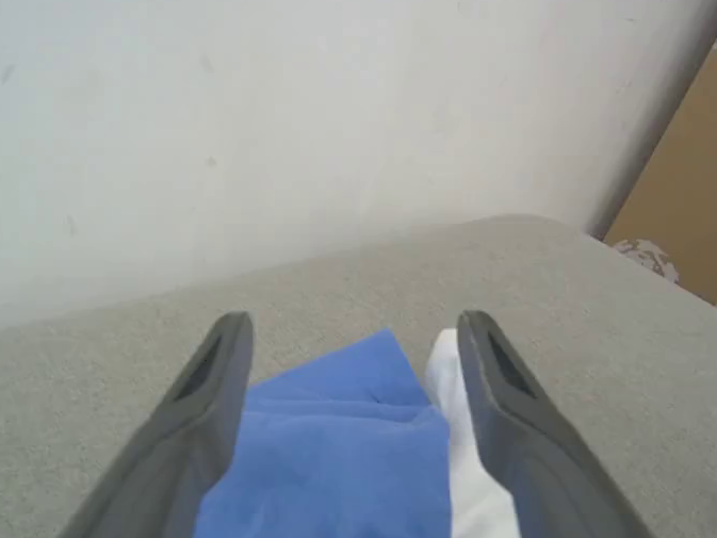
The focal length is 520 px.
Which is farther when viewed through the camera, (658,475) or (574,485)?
(658,475)

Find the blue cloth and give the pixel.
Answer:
(336, 490)

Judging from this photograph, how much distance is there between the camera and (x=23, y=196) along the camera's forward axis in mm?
420

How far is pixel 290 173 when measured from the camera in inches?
22.65

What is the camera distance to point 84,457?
0.794 feet

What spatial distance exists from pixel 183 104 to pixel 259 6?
0.348 feet

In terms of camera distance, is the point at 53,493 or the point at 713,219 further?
the point at 713,219

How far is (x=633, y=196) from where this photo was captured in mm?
1013

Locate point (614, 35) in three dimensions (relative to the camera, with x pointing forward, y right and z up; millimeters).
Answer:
(798, 401, 367)

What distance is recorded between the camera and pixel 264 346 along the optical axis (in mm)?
320

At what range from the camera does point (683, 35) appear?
0.931 metres

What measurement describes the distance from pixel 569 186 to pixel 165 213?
79.8cm

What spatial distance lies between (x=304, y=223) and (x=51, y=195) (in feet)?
0.896

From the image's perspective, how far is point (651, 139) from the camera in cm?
113.4

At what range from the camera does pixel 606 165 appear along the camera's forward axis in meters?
1.068

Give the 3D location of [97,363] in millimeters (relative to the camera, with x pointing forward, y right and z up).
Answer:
(292, -143, -52)

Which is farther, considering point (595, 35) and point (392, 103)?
point (595, 35)

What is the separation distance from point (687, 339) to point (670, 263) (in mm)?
670
